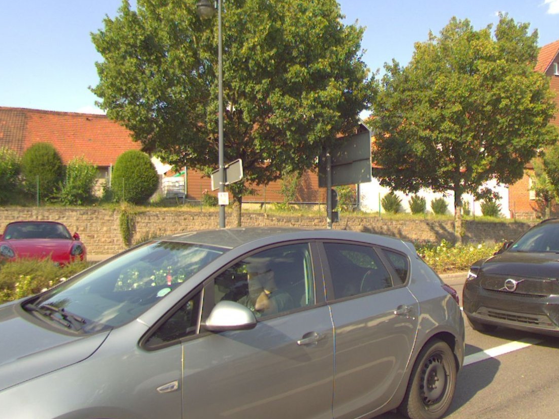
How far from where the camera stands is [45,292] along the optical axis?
345cm

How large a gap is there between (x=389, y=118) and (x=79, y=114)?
3263cm

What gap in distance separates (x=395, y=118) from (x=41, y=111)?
33973 mm

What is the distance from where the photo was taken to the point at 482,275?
6.58 metres

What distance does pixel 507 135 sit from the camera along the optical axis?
57.6 feet

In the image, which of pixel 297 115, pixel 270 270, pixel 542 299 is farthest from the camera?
pixel 297 115

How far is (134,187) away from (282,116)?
41.4 ft

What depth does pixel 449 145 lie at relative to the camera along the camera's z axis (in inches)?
693

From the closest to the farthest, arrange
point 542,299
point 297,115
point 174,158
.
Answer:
point 542,299
point 297,115
point 174,158

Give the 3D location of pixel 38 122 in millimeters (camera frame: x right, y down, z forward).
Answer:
(-19112, -6618, 40672)

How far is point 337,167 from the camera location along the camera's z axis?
1540 cm

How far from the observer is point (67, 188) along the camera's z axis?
2163 centimetres

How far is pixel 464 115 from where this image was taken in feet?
54.4

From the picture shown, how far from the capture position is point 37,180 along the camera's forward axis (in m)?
21.1

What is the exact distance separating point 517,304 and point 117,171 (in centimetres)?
1952

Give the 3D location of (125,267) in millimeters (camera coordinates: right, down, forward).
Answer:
(-1125, 407, 3695)

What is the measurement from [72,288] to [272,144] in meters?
10.2

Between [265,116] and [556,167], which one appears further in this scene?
[556,167]

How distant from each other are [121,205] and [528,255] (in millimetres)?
18089

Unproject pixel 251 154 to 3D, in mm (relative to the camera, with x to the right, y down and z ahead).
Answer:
(-799, -1523, 14480)

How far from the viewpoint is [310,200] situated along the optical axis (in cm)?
2861

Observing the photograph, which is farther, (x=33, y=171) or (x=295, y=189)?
(x=295, y=189)
